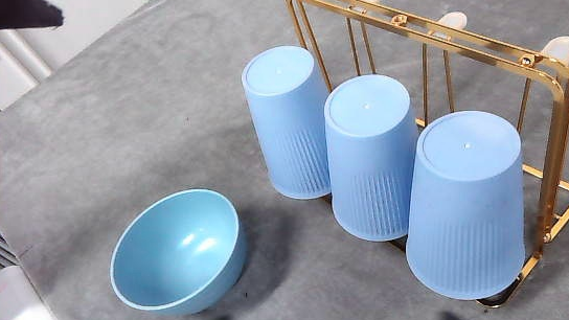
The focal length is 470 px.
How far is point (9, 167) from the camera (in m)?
0.65
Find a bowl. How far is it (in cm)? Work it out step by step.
Location: (178, 251)
Edges: (113, 252), (246, 252)
Size in pixels = 246 − 113 = 133 px
Real size ≈ 11.8 cm
Depth = focal length × real size / size in pixels = 470 × 11.8 / 133 = 41.7 cm
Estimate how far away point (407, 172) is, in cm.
32.1
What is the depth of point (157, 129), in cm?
60.6
